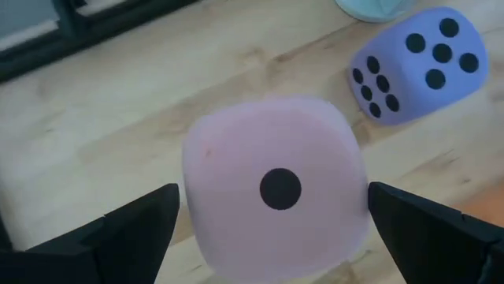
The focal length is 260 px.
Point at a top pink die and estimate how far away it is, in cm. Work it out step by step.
Location: (275, 185)
Opposite edges: (188, 202), (365, 176)
Size in the image = √((365 − 188)² + (202 − 176)²) = 179 px
True size ≈ 7.5 cm
Depth = focal length × true size / size in the image = 260 × 7.5 / 179 = 10.9 cm
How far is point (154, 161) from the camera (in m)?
0.262
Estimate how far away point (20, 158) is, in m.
0.254
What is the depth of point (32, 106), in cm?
25.9
